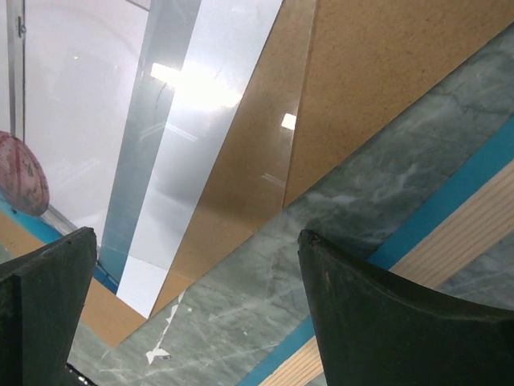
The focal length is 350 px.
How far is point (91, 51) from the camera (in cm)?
15.0
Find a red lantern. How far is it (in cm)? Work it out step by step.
Pixel: (19, 180)
Edges: (1, 131), (34, 216)
Size in the image = √((34 - 1)² + (216 - 131)²) = 91 px
Actual size ≈ 5.8 cm
Distance = focal length × actual size / size in the image = 350 × 5.8 / 91 = 22.3 cm
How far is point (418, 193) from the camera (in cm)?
12.2
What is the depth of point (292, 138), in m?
0.129
